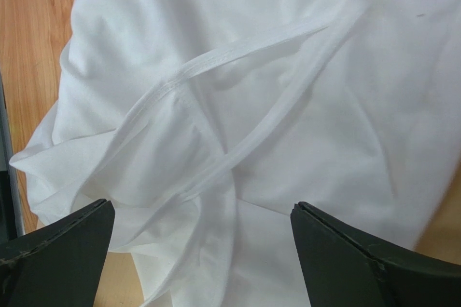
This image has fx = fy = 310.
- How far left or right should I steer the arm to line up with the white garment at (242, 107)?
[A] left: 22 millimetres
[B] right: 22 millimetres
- B
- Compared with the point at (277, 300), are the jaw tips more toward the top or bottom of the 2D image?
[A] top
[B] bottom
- A
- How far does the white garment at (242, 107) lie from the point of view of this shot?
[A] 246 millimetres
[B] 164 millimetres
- B
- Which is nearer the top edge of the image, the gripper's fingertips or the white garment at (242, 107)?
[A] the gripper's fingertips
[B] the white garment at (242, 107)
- B
